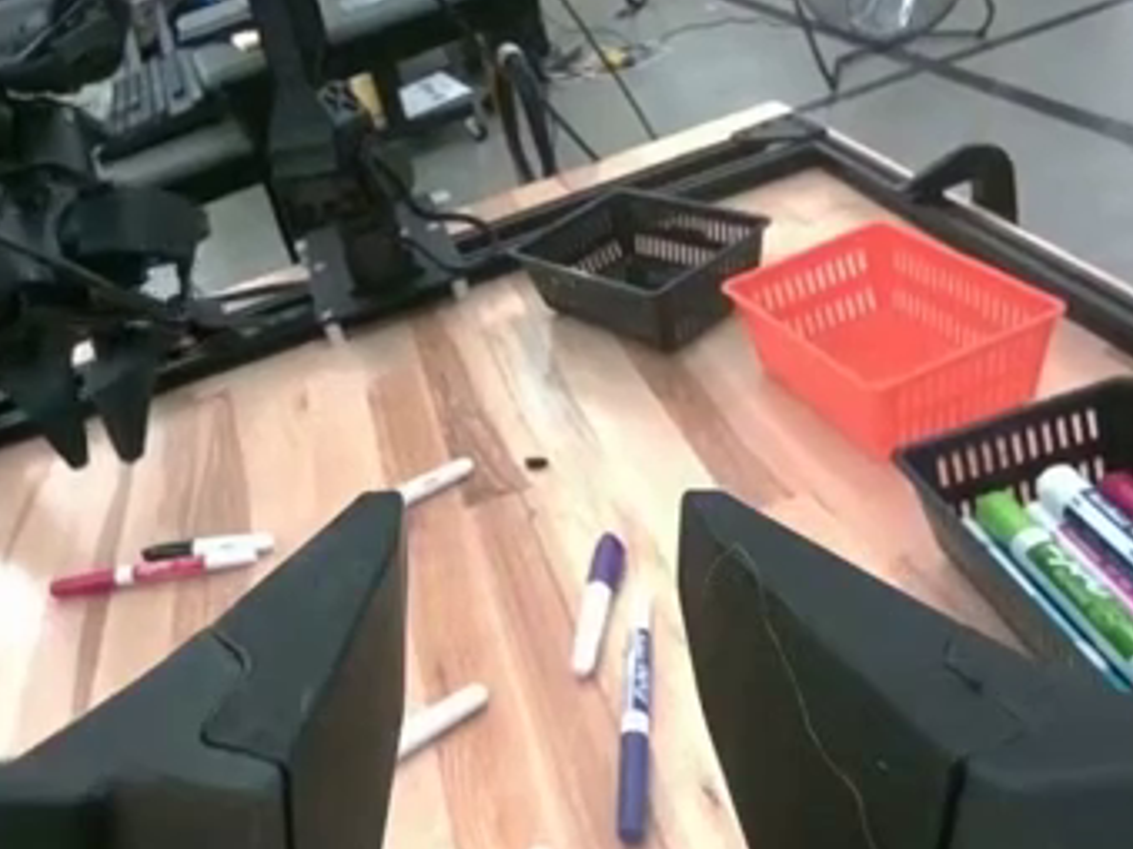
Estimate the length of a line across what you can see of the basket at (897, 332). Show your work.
Actual size ≈ 13.2 cm
Opposite edges: (778, 381), (1017, 285)
Size in pixels = sqrt((1017 - 778)^2 + (381 - 285)^2) = 258 px
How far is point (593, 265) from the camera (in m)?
0.821
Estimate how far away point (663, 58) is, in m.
4.041
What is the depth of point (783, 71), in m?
3.577
